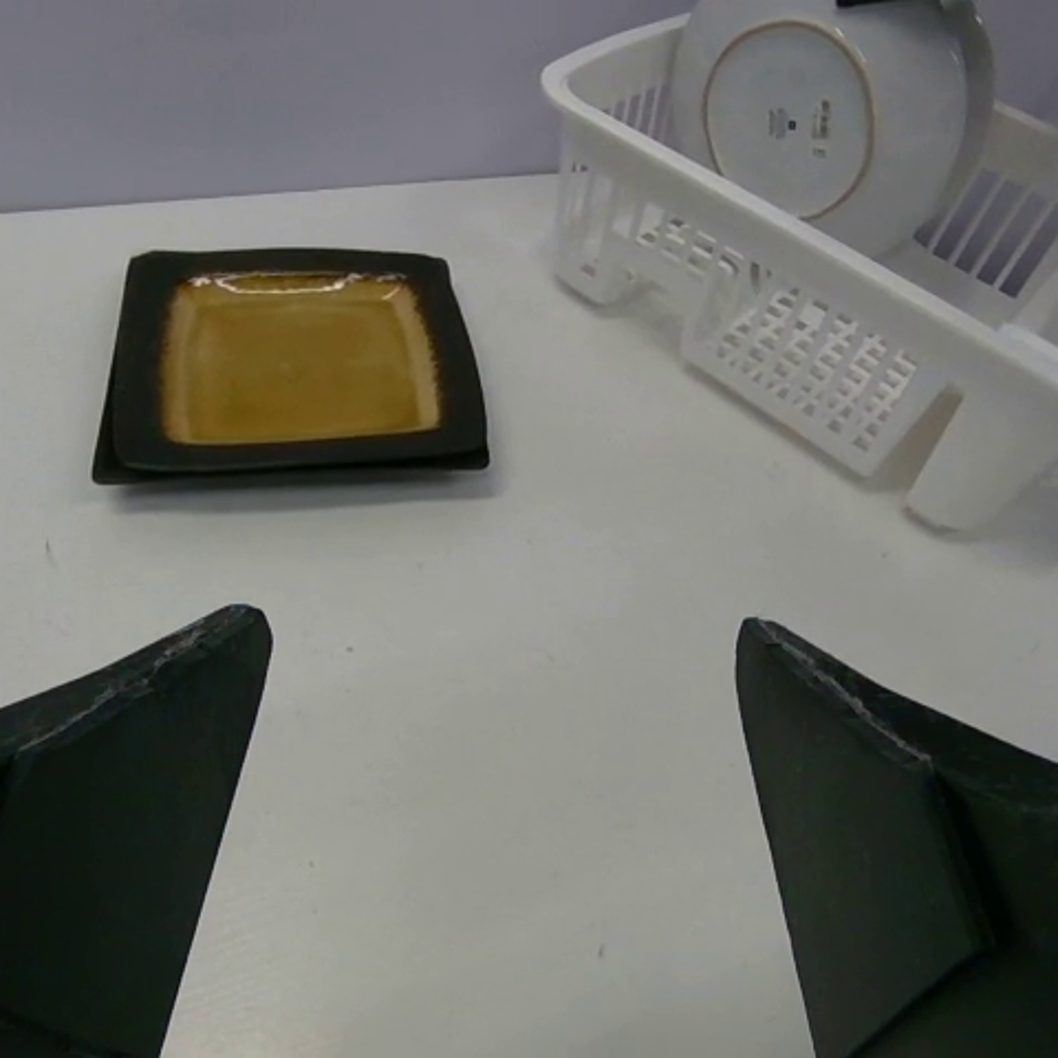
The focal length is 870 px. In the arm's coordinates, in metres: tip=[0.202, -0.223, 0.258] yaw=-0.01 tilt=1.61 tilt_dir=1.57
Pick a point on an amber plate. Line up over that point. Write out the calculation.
Amber plate: pixel (263, 362)
Spot straight below the gripper: (392, 997)
Offset right in the image: about -0.117 m
Offset up in the image: about 0.332 m
Image right, in the arm's axes = (cos(yaw), sin(yaw)) = (cos(-0.01), sin(-0.01)) = (1.000, -0.010)
Image up, in the arm's axes = (-sin(yaw), cos(yaw)) = (0.010, 1.000)
Move = offset right * image right + offset up * image up = -0.117 * (1.000, -0.010) + 0.332 * (0.010, 1.000) = (-0.114, 0.333) m
Target = tip + move = (0.202, -0.223) + (-0.114, 0.333) = (0.088, 0.110) m
Distance to move = sqrt((-0.114)^2 + 0.333^2) = 0.352 m
Lined up before the move (within 0.02 m)? 0.352 >= 0.02, so no
